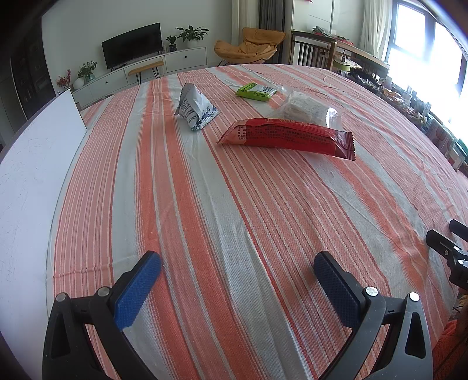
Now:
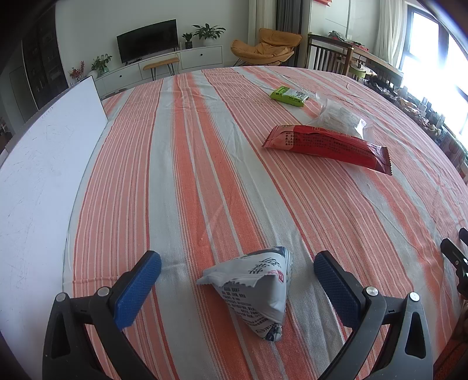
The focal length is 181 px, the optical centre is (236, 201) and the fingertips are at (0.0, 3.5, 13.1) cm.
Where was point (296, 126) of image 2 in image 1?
[250, 119]
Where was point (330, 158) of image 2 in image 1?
[288, 149]
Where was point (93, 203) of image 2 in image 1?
[70, 206]
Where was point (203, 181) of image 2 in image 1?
[158, 180]
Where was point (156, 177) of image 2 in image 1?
[120, 180]
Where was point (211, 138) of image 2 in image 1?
[171, 139]
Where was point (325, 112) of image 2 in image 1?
[287, 103]
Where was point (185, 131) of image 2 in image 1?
[150, 135]
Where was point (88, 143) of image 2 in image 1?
[67, 152]
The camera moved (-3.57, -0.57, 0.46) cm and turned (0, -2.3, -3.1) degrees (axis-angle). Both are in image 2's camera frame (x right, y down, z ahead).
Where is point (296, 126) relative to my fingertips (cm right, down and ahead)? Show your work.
In image 1: (250, 119)
Lens distortion: too large to triangulate
Depth ≈ 16.4 cm
Right of the camera ≈ 6.1 cm
Down from the camera ≈ -7.6 cm
From the fingertips = (right, down, depth) − fingertips = (6.1, -7.6, 16.4) − (0.0, 3.5, 13.1) = (6.1, -11.1, 3.3) cm
If I closed now, would that point be between the fingertips? no
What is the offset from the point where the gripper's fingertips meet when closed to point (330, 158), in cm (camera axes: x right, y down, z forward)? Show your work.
In image 1: (288, 149)
Lens distortion: too large to triangulate
Depth ≈ 17.4 cm
Right of the camera ≈ 10.3 cm
Down from the camera ≈ -4.6 cm
From the fingertips = (right, down, depth) − fingertips = (10.3, -4.6, 17.4) − (0.0, 3.5, 13.1) = (10.3, -8.1, 4.3) cm
If I closed now, would that point be between the fingertips? no
